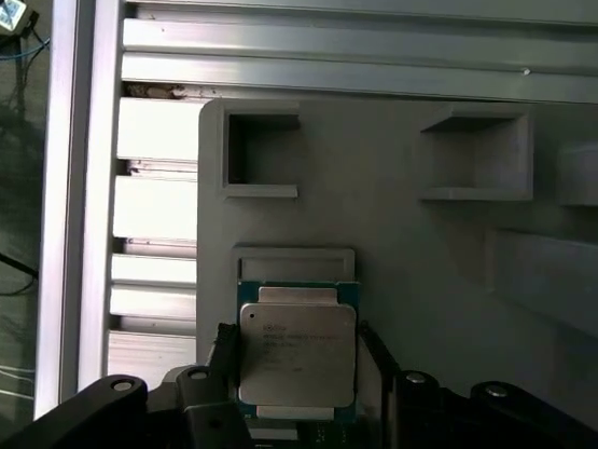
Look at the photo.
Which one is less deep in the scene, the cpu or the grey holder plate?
cpu
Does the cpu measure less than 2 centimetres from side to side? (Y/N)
N
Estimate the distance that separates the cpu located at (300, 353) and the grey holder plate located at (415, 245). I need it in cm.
8.6
